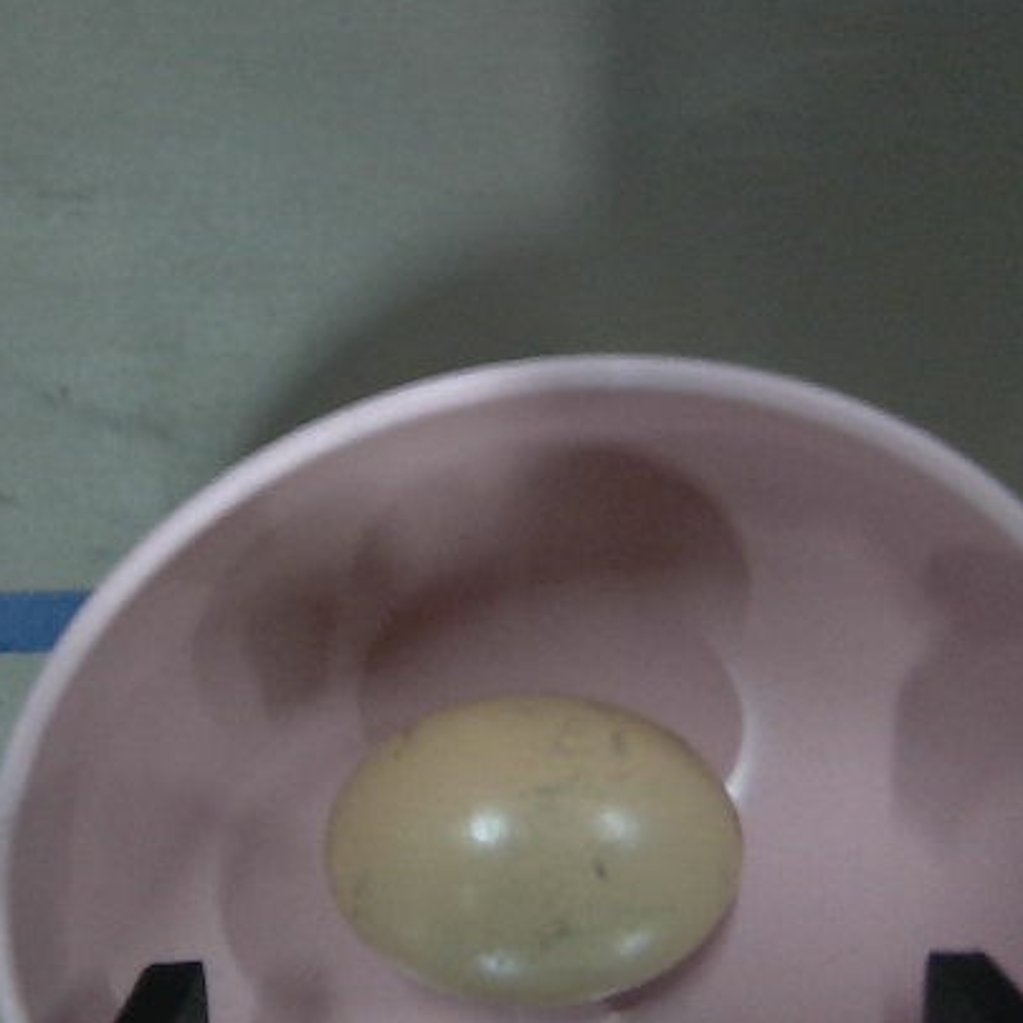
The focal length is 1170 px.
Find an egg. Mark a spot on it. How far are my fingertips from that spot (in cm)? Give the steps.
Where the fingertips would meet: at (555, 984), depth ≈ 16.0 cm
Egg: at (535, 849), depth ≈ 13.8 cm
Ahead = object depth − fingertip depth = 13.8 − 16.0 = -2.2 cm
Right of the fingertips ≈ -0.4 cm
Down from the fingertips ≈ -2.4 cm
Distance = √(ahead² + right² + down²) = √((-2.2)² + (-0.4)² + (-2.4)²) = 3.3 cm
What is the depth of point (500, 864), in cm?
13.9
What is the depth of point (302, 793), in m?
0.183
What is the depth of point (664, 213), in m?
0.164
